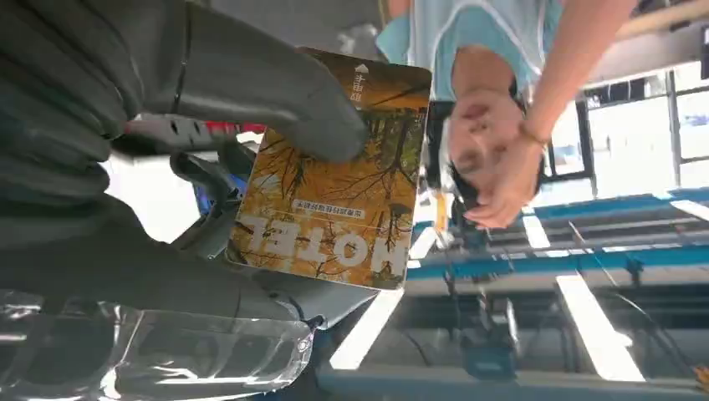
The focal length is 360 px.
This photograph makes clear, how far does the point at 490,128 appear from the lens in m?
0.60

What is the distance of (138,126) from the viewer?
127.7cm

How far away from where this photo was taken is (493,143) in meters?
0.60

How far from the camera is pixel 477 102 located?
2.027 feet

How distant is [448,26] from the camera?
2.131 ft

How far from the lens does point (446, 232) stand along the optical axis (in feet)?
6.56

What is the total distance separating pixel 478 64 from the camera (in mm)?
644

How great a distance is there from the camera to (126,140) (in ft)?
4.00

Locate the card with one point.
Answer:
(334,171)
